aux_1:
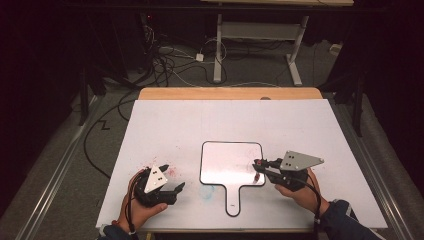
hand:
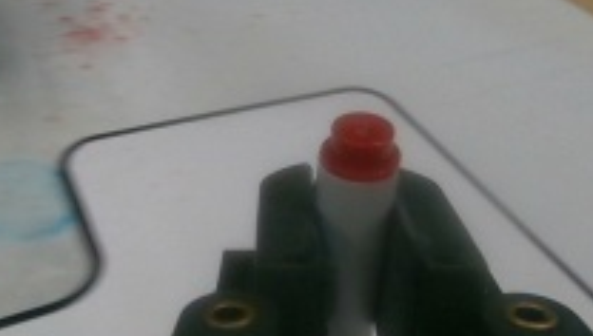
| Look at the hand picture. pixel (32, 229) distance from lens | 8.8 inches |
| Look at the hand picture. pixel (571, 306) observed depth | 8.7 inches |
